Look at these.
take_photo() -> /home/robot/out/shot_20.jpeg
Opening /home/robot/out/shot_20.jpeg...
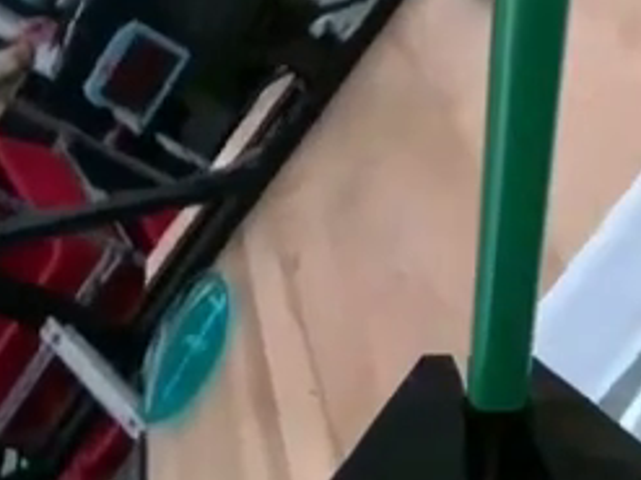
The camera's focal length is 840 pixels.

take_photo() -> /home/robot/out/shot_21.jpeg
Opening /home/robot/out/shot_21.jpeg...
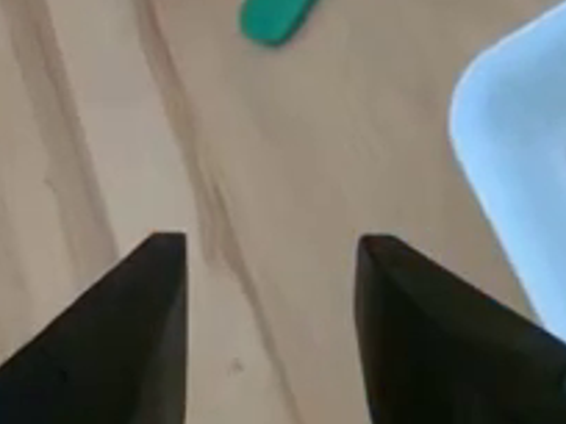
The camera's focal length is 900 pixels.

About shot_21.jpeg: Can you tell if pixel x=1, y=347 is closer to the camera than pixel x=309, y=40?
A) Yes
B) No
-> B
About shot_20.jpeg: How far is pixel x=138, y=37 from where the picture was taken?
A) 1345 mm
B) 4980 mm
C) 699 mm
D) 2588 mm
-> D
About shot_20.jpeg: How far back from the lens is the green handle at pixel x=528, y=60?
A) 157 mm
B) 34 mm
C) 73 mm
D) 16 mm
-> C
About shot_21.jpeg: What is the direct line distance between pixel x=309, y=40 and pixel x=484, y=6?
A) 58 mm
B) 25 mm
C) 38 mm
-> A
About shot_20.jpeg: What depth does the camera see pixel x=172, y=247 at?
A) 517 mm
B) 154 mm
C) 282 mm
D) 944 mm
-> D
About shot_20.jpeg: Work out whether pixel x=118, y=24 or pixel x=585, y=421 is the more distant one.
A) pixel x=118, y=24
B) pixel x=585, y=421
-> A
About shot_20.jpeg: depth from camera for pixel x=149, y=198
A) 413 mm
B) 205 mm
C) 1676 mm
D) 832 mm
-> D
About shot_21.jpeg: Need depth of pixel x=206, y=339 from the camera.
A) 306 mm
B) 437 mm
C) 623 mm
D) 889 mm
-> A
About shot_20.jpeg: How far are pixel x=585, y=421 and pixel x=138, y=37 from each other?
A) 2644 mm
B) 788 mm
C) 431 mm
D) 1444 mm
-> A
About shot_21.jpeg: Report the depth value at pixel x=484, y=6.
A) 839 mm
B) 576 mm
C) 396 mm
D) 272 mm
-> D
